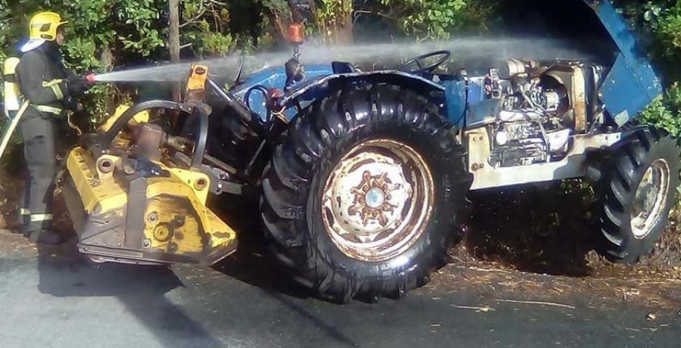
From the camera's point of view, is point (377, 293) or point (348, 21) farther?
point (348, 21)

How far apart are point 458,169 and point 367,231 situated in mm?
766

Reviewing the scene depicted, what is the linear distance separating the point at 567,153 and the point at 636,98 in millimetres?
864

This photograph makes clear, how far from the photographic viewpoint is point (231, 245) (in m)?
6.11

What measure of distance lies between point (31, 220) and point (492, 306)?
393 centimetres

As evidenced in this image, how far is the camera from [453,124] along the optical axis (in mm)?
7027

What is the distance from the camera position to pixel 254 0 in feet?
30.7

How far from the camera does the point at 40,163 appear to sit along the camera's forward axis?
8.20 meters

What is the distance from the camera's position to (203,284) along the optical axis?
22.8ft

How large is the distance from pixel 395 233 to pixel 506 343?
1137 mm

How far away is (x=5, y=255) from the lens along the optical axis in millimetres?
7672

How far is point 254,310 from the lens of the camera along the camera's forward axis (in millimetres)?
6480

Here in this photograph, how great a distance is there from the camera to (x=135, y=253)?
19.4 feet

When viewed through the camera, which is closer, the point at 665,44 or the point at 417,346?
the point at 417,346

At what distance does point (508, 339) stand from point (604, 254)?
2.00 metres

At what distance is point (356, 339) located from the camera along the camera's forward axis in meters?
6.05

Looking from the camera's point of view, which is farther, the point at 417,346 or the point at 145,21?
the point at 145,21

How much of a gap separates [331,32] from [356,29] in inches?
29.9

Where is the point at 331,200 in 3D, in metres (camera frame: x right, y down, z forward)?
(-0.06, 0.18, 6.52)

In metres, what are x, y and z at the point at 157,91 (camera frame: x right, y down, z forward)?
(-1.77, -0.80, 9.33)

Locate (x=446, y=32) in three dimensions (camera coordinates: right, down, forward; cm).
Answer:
(105, -141, 953)
